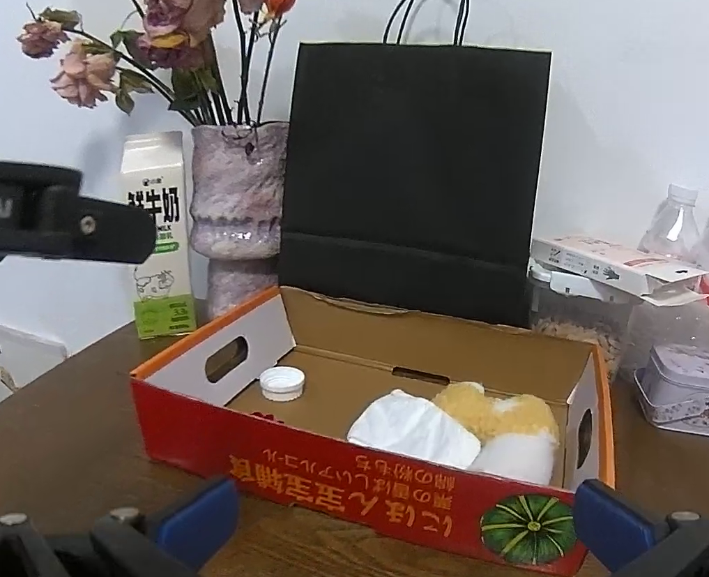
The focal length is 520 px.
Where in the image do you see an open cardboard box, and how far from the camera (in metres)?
(364, 478), 0.283 metres

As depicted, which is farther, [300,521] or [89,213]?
[300,521]

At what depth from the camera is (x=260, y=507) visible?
31.9cm

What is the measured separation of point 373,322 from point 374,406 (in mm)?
124

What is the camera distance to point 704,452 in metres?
0.375

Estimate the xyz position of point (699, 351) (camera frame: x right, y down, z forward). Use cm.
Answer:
(35.1, 5.4, 44.3)

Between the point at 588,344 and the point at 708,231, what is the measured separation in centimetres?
20.5

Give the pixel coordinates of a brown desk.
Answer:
(23,416)

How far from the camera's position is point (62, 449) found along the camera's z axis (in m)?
0.365

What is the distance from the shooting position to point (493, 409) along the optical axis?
1.142ft

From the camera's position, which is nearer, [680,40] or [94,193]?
[680,40]

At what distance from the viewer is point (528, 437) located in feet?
1.049

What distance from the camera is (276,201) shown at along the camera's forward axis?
542mm

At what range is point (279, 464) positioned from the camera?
30.5 centimetres

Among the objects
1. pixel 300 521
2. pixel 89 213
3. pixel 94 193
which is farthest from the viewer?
pixel 94 193

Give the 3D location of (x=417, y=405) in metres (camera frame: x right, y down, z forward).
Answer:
(0.046, 0.086, 0.371)

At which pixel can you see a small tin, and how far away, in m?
(696, 398), 0.395 m

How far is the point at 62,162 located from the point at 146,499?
68.5 cm

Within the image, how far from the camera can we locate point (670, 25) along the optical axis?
0.426 meters

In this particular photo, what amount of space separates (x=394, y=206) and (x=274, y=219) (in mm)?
139
